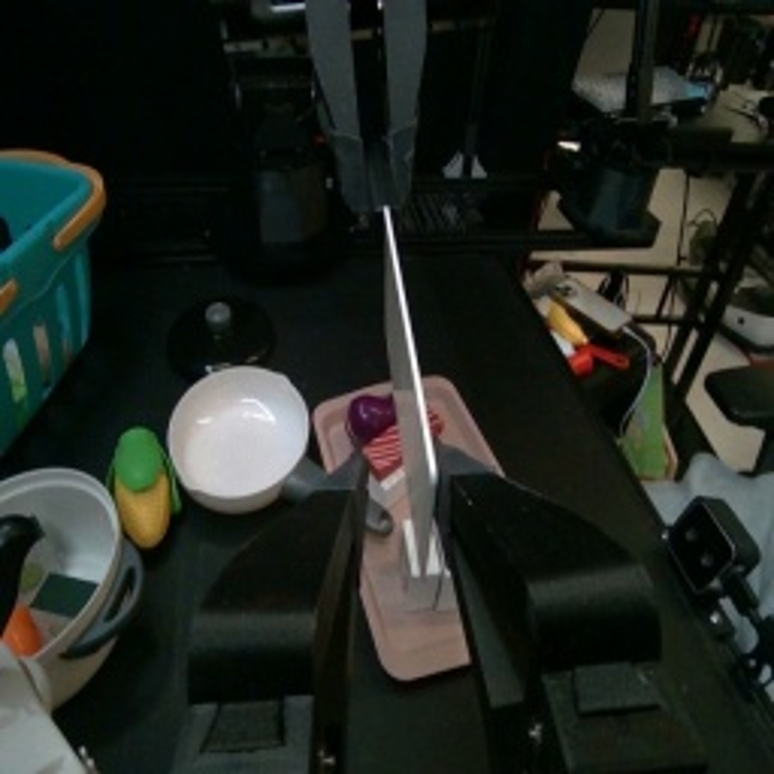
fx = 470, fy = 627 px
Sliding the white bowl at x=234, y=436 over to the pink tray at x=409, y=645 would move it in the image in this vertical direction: down.
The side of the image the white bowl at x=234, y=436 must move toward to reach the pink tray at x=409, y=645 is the right.
